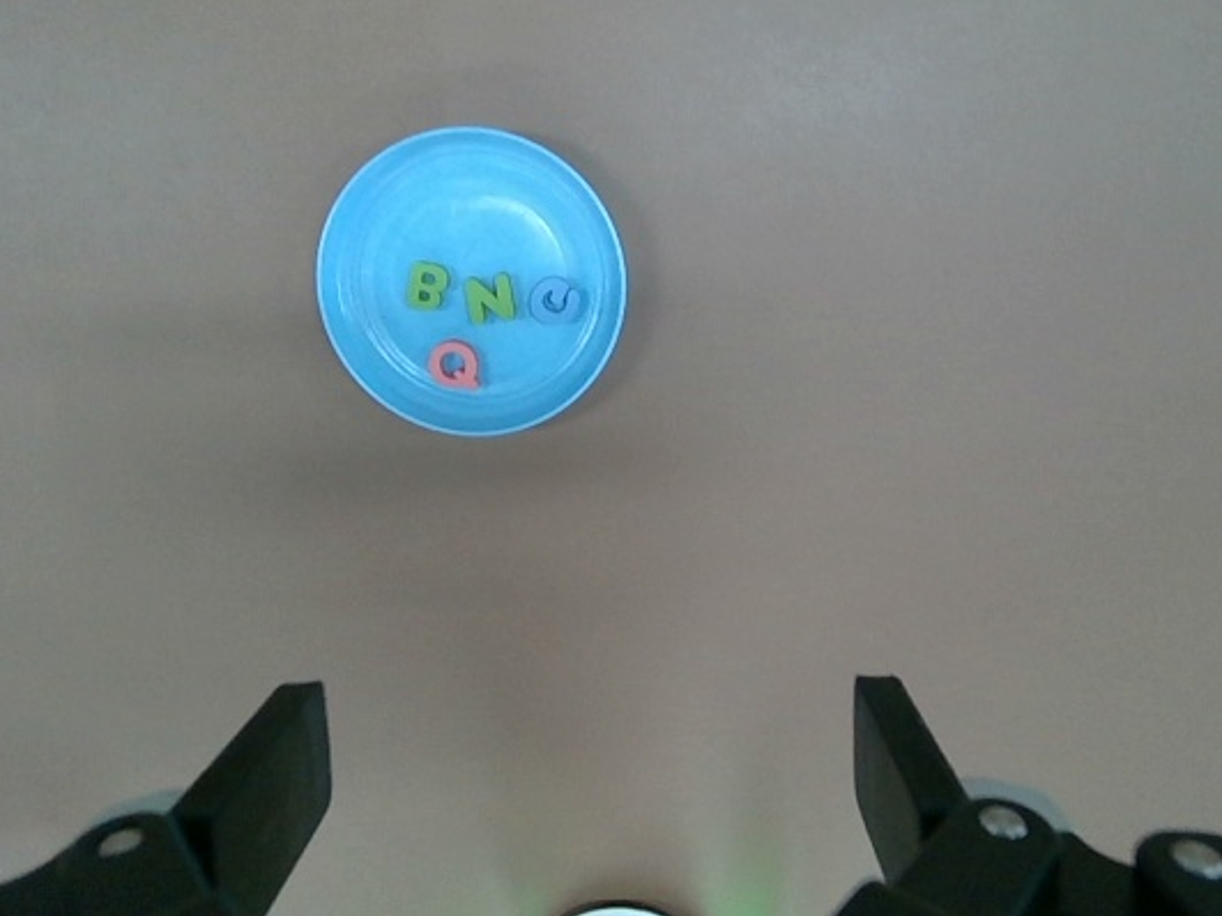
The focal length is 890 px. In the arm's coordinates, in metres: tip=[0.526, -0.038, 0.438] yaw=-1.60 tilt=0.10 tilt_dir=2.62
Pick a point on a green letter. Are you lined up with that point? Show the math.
Green letter: pixel (484, 298)
Where the gripper would land: (657, 326)
Offset right in the picture: about -0.113 m
Offset up in the picture: about 0.022 m
Picture right, in the arm's axes = (cos(yaw), sin(yaw)) = (cos(-1.60), sin(-1.60)) = (-0.029, -1.000)
Picture up, in the arm's axes = (-sin(yaw), cos(yaw)) = (1.000, -0.029)
Move = offset right * picture right + offset up * picture up = -0.113 * (-0.029, -1.000) + 0.022 * (1.000, -0.029) = (0.025, 0.112) m
Target = tip + move = (0.526, -0.038) + (0.025, 0.112) = (0.551, 0.074) m
Length of the move = sqrt(0.025^2 + 0.112^2) = 0.115 m
Lined up (within 0.02 m)? 0.115 >= 0.02, so no
